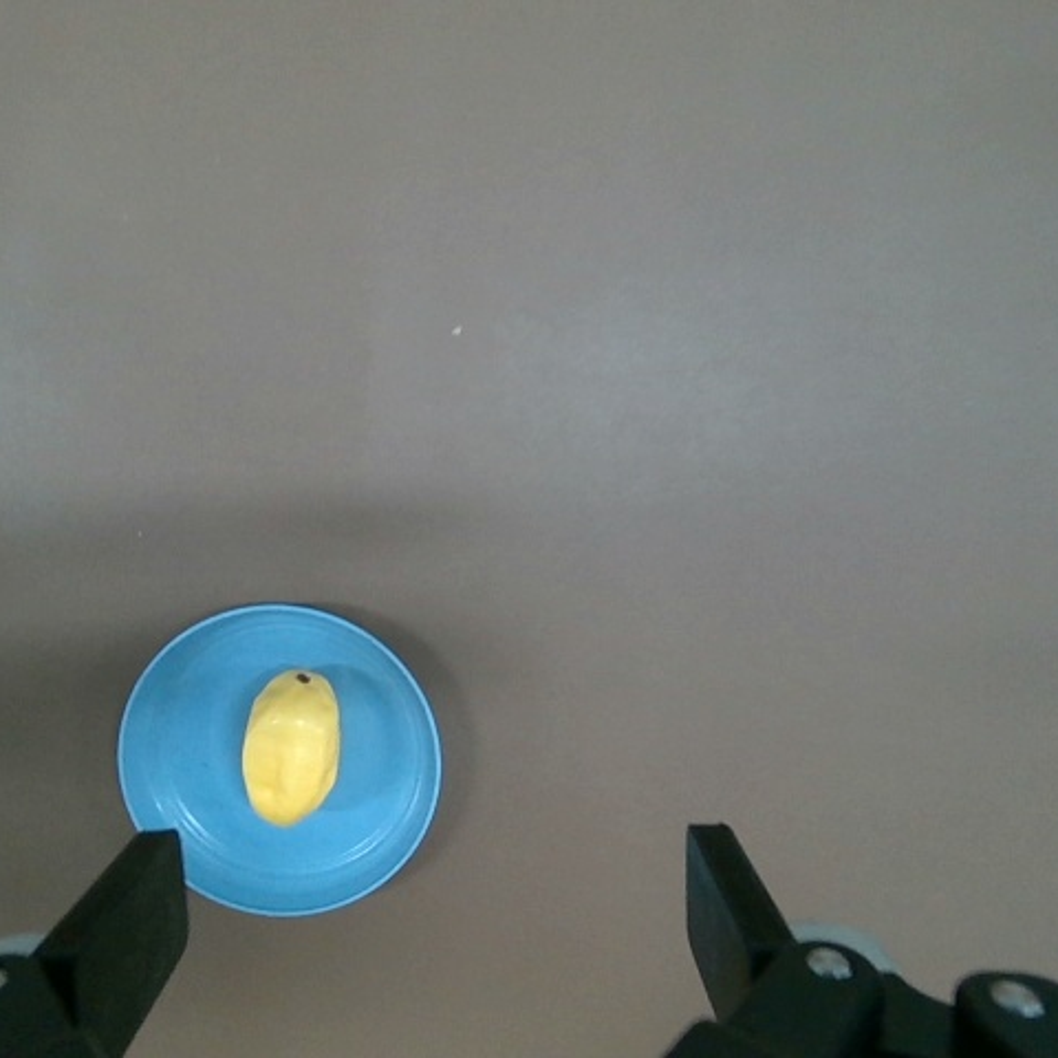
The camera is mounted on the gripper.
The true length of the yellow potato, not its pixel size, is 8.7 cm.
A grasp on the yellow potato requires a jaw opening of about 5.3 cm.
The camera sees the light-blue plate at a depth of 53.3 cm.
